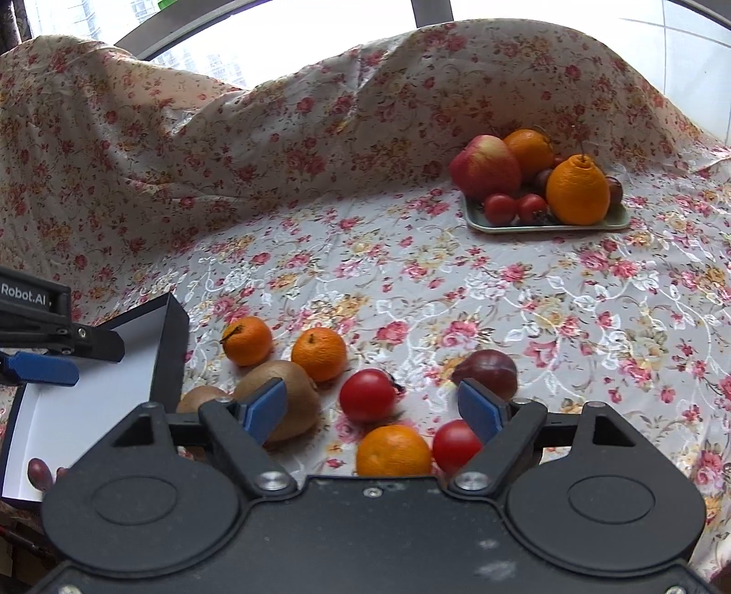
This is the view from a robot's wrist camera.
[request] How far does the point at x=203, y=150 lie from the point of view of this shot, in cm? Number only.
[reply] 43.3
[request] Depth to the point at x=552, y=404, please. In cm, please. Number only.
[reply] 19.2
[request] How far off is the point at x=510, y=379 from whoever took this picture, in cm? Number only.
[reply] 18.9
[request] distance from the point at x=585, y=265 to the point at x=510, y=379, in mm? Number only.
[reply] 156
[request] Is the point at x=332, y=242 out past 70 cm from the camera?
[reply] No.
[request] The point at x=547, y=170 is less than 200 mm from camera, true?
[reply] No.
